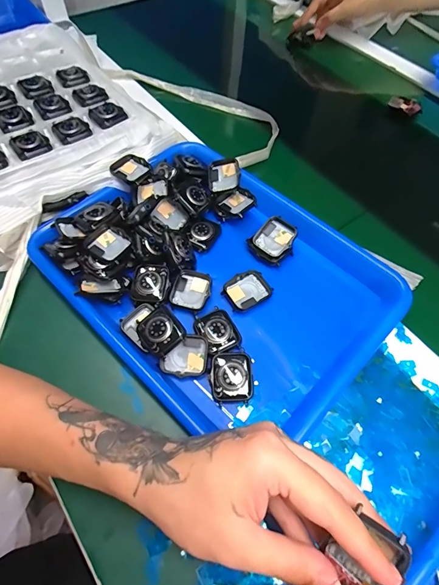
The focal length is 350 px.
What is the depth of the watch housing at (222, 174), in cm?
42.3
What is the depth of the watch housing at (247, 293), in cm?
35.8
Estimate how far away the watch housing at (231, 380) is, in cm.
31.0
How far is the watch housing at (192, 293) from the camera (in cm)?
35.8
